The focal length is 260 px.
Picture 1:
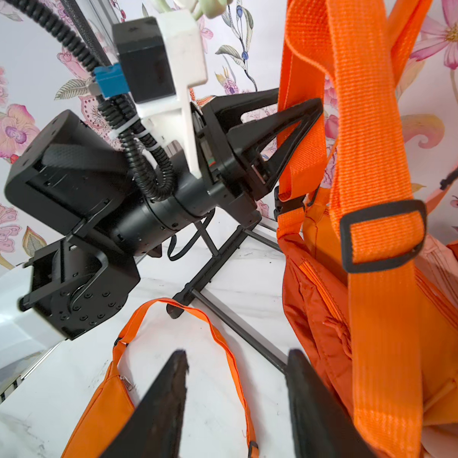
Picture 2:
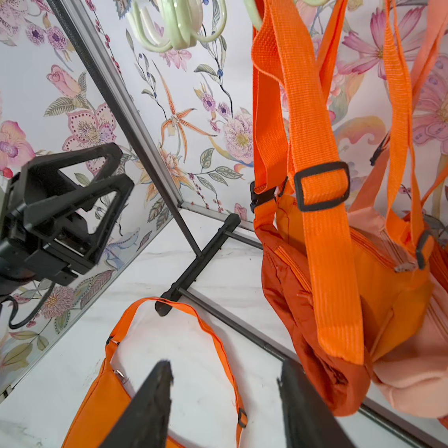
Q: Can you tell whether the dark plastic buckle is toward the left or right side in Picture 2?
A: right
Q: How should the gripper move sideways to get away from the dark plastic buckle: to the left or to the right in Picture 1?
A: left
